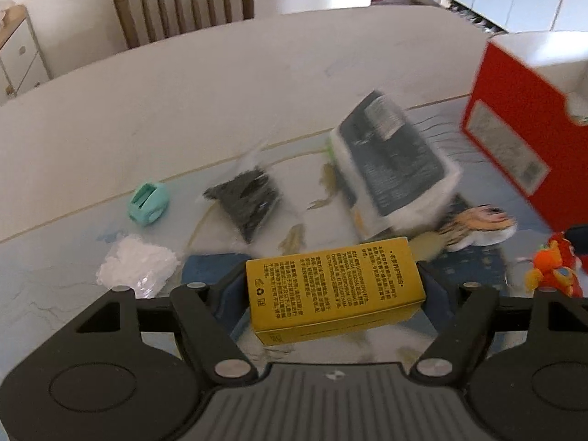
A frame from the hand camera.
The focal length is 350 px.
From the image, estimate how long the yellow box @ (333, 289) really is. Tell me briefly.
My estimate is 0.068 m.

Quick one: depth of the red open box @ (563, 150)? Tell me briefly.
I'd estimate 0.234 m.

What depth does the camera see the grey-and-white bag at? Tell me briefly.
0.251 m, roughly.

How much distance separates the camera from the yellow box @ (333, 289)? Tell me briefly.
Its depth is about 0.129 m.

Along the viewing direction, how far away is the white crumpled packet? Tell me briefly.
Somewhere near 0.205 m.

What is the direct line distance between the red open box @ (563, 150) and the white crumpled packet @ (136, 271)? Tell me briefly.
It comes to 0.335 m.

